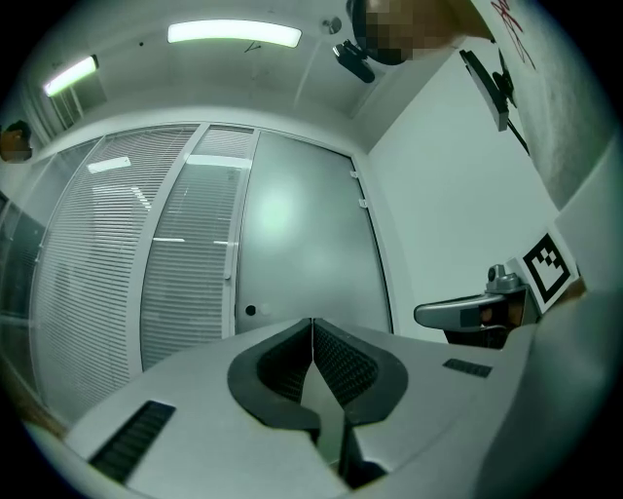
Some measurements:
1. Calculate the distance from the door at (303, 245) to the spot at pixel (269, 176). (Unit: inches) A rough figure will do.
19 inches
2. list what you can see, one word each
gripper, door, blinds, lights, wall, ceiling, marker, people
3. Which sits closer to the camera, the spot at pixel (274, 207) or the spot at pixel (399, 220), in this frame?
The spot at pixel (274, 207)
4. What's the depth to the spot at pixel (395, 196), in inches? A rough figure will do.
45 inches
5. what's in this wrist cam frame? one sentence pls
A fisheye view past a gripper with dark jaws, showing an office-like room with a frosted glass door, glass panels with blinds, ceiling lights and people partly in view at the edges.
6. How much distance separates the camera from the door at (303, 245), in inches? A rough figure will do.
30 inches
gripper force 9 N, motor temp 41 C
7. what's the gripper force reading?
The gripper force reads 9 N.
